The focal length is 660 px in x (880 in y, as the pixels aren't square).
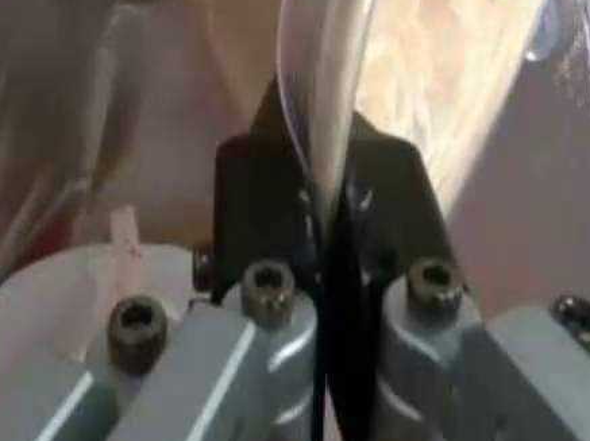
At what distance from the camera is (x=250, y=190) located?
0.12 m

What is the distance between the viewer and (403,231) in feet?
0.37

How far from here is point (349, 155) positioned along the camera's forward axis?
4.97 inches

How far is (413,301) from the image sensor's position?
0.324ft
